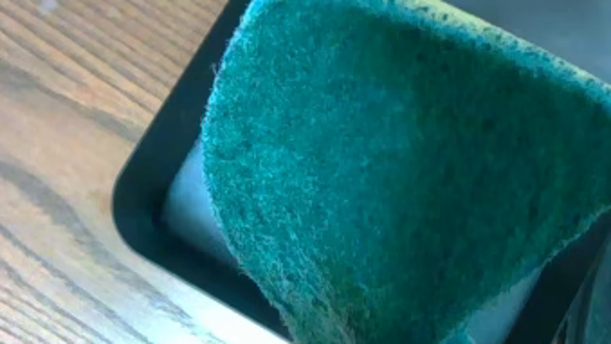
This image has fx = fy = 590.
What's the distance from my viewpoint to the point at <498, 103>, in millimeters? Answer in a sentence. The distance from the camera to the point at <498, 103> is 79 millimeters.
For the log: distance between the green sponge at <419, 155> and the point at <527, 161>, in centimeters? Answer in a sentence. The vector from the green sponge at <419, 155> to the point at <527, 161> has a length of 1.5 centimeters.
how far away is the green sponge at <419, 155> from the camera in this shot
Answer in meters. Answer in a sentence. The distance between the lens and the green sponge at <419, 155> is 0.082 meters.
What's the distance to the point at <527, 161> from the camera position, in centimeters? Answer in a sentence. The z-distance from the camera to the point at <527, 161> is 7.9 centimeters.
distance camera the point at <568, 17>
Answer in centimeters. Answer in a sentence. Looking through the camera, the point at <568, 17> is about 27.4 centimeters away.
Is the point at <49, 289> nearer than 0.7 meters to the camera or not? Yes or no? Yes.
